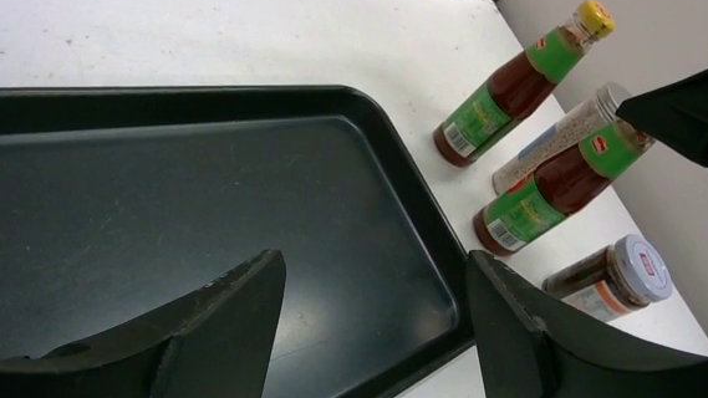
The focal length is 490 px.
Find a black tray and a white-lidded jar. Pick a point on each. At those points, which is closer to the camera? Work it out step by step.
Black tray: pixel (142, 190), depth ≈ 29.6 cm
White-lidded jar: pixel (595, 112), depth ≈ 42.6 cm
Comparison: 29.6 < 42.6
Closer: black tray
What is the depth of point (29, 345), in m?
0.225
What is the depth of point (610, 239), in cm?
60.8
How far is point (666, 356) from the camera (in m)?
0.067
